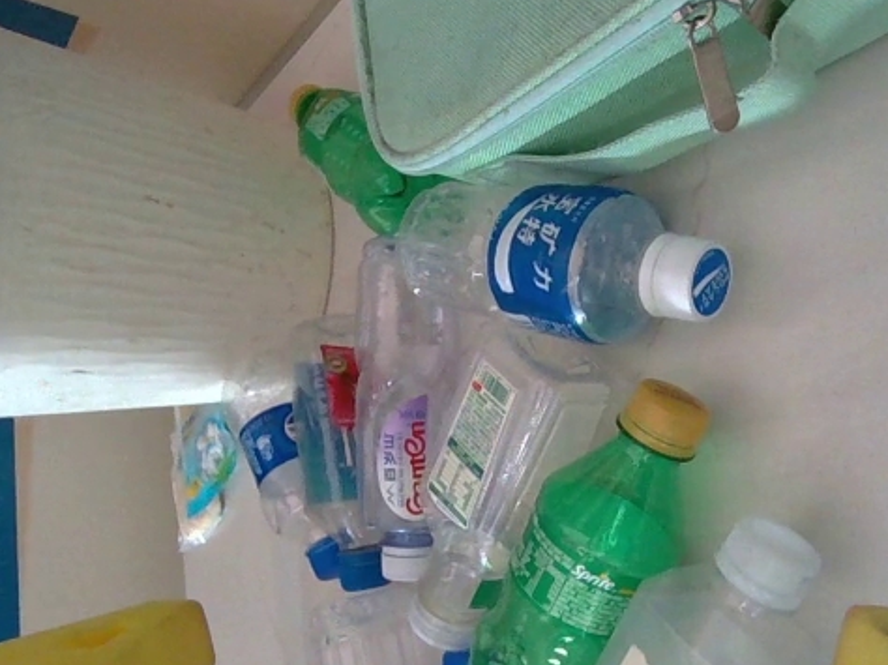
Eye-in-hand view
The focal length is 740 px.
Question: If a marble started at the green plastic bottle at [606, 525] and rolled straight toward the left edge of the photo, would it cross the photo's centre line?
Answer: yes

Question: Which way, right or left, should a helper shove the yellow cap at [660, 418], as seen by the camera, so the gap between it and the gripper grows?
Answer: right

